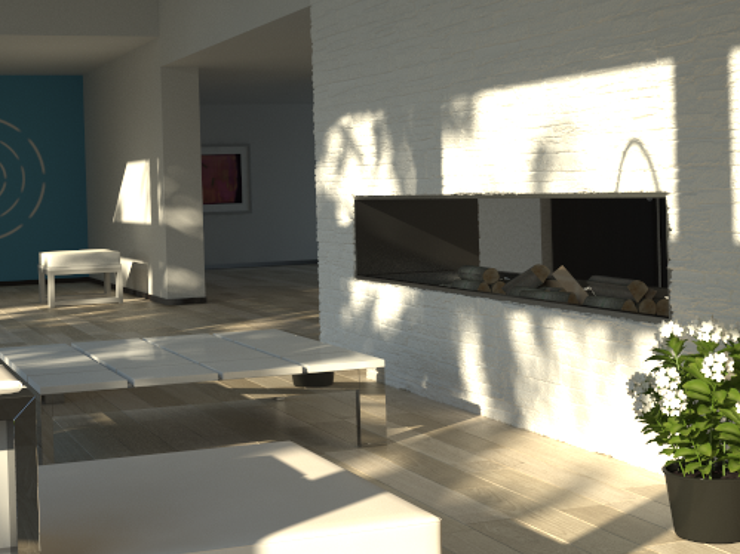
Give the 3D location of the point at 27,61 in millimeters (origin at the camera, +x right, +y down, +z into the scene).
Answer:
(-3219, -2025, 12129)

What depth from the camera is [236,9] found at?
8.58 m

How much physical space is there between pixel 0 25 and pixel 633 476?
24.3 feet

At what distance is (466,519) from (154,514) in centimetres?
156

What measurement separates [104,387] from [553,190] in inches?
67.1

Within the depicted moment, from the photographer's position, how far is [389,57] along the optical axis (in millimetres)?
5936

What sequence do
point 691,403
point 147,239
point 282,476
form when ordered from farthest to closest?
1. point 147,239
2. point 691,403
3. point 282,476

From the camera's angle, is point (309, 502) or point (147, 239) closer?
point (309, 502)

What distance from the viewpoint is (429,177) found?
5.62 metres

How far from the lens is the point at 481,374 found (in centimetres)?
528

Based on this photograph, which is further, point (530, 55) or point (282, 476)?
point (530, 55)

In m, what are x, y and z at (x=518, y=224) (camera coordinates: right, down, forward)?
(1.03, -0.37, 9.18)

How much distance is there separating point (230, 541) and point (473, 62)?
3.38 m

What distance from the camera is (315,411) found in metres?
5.50

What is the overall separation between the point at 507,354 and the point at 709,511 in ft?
5.71

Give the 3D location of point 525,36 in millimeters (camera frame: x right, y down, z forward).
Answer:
(568, -882, 4797)

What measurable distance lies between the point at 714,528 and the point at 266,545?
1.64 metres

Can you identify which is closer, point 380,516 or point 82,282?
point 380,516

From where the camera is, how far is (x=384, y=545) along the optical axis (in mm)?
2210

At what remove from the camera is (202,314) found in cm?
985

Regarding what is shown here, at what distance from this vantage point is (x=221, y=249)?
612 inches

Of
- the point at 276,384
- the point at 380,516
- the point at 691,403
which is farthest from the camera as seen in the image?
the point at 276,384

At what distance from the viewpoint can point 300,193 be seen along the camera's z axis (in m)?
15.9
